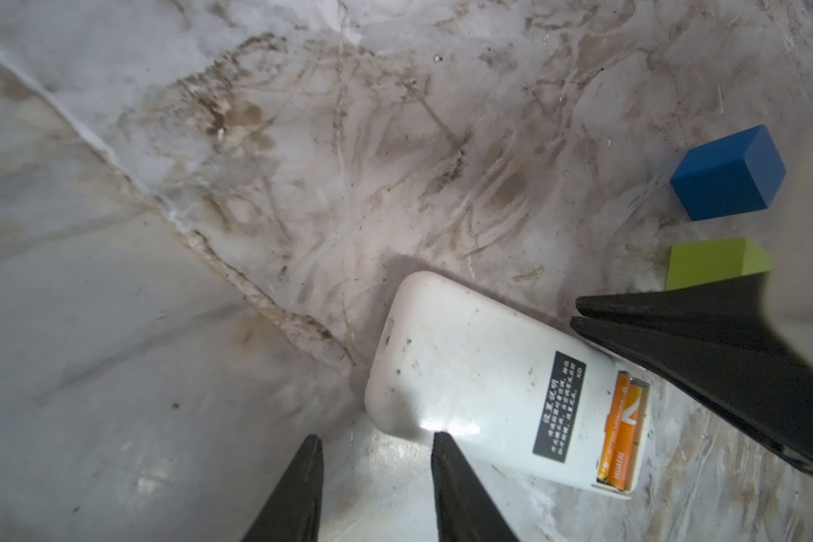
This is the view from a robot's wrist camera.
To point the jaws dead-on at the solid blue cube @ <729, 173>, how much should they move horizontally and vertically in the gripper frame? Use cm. 18.0 cm to the right and 5.8 cm up
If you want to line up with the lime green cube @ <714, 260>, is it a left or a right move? Right
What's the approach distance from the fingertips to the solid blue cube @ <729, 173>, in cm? Roughly 10.1 cm
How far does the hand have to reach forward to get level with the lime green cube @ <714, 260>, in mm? Roughly 83 mm
